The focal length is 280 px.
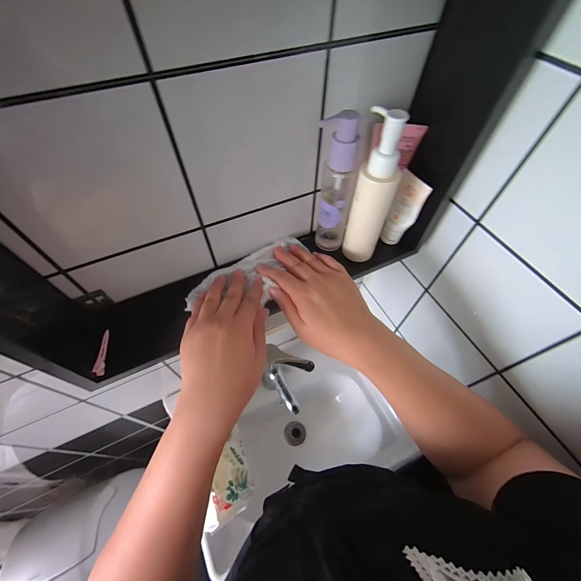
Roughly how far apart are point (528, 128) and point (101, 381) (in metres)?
0.494

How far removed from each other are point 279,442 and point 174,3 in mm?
870

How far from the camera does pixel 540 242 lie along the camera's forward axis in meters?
0.380

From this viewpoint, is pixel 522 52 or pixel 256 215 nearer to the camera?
pixel 522 52

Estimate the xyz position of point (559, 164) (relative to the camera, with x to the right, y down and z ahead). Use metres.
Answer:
(0.285, -0.134, 0.299)

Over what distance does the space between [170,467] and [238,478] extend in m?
0.385

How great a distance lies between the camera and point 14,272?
240 millimetres

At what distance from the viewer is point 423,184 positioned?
332 mm

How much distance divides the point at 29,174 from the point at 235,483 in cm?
66.0

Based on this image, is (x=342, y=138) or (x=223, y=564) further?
(x=223, y=564)

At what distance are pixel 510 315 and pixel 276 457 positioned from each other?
0.679 meters

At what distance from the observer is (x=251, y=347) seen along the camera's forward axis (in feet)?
0.984

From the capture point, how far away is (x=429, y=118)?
1.009ft

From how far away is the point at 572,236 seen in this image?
33.8 cm

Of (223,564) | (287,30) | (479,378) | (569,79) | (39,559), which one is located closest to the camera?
(569,79)

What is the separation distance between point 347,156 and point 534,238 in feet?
0.982

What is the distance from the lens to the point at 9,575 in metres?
0.573

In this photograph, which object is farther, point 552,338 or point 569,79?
point 552,338

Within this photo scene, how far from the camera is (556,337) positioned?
1.007ft

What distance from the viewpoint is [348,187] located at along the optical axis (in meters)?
0.324

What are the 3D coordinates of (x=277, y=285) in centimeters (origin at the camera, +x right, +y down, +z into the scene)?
(-1.7, -0.6, 35.0)

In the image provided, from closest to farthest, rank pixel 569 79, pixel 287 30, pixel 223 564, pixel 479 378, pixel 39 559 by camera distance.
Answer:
pixel 569 79 < pixel 287 30 < pixel 479 378 < pixel 223 564 < pixel 39 559

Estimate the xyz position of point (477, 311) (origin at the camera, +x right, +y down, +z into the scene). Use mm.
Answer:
(258, 30, 390)
